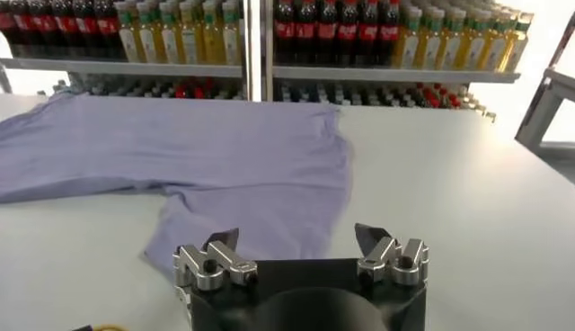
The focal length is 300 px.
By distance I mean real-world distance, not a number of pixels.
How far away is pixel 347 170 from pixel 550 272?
0.23 m

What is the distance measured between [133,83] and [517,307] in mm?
1480

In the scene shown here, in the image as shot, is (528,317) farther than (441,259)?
No

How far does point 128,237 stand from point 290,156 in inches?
8.96

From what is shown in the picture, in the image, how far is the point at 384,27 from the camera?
0.99 meters

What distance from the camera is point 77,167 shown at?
397 millimetres

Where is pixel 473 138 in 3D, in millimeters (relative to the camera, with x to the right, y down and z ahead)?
(301, -49, 489)

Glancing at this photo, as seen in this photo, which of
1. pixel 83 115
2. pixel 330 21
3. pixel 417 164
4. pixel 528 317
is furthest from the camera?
pixel 330 21

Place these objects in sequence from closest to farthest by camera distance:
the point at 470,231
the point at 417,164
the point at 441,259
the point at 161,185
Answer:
1. the point at 441,259
2. the point at 470,231
3. the point at 161,185
4. the point at 417,164

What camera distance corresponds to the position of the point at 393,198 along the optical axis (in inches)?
14.21

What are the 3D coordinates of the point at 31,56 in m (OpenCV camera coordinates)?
(-0.944, -0.410, 1.078)

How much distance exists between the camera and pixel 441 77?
1.05 meters

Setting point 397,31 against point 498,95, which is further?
point 498,95

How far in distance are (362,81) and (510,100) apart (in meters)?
0.67

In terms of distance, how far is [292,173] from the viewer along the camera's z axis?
1.308 ft

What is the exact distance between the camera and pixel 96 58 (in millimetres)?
1076

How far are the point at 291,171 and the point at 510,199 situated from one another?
275 mm

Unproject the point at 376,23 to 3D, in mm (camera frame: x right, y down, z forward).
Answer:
(289, -486, 993)

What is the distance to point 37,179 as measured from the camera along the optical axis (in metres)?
0.37

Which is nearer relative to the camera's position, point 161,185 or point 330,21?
point 161,185

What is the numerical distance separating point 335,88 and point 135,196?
3.444 feet

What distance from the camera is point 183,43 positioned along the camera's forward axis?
1043mm

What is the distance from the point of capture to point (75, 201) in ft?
1.13
